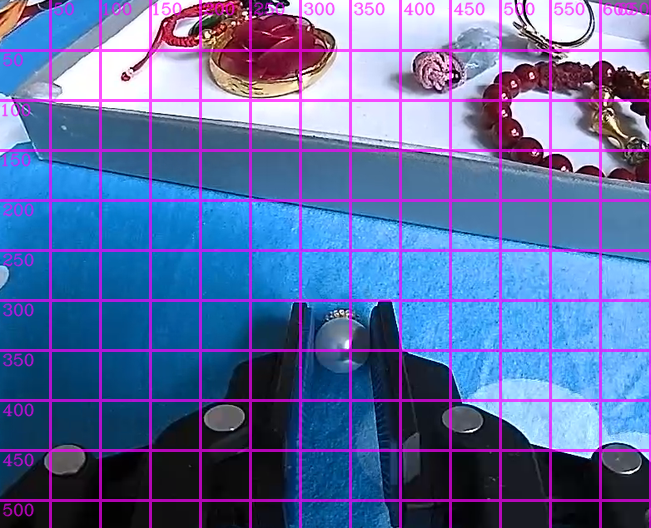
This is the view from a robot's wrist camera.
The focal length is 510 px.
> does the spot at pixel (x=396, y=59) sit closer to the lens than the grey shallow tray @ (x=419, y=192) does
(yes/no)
no
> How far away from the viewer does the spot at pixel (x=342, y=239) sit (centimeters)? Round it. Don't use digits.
sixteen centimetres
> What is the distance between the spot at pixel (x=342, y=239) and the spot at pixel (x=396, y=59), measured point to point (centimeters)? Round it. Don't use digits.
eleven centimetres
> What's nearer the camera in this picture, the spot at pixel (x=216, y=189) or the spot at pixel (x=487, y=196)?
the spot at pixel (x=487, y=196)
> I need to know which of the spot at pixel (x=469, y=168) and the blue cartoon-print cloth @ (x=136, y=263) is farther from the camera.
the blue cartoon-print cloth @ (x=136, y=263)
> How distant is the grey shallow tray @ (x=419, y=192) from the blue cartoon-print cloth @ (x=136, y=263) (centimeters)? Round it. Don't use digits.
nine centimetres
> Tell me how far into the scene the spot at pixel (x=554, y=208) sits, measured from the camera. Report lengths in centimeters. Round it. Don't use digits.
thirteen centimetres
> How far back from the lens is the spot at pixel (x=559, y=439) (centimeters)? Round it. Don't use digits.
eleven centimetres
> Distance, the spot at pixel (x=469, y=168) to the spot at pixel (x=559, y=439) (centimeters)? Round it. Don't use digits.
seven centimetres
